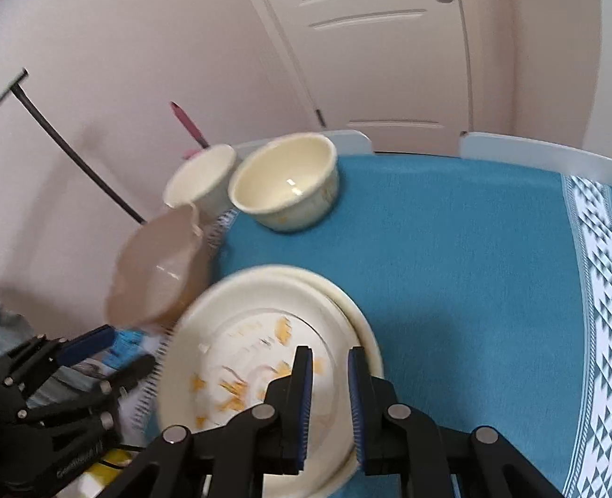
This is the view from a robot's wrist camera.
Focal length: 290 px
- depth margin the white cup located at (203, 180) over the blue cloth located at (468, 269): 0.201 m
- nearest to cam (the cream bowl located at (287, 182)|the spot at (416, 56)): The cream bowl located at (287, 182)
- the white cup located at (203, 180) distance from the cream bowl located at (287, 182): 0.151 m
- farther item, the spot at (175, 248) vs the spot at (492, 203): The spot at (175, 248)
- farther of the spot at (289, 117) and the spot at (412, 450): The spot at (289, 117)
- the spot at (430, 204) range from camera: 0.255 m
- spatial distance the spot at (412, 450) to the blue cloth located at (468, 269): 0.190 m
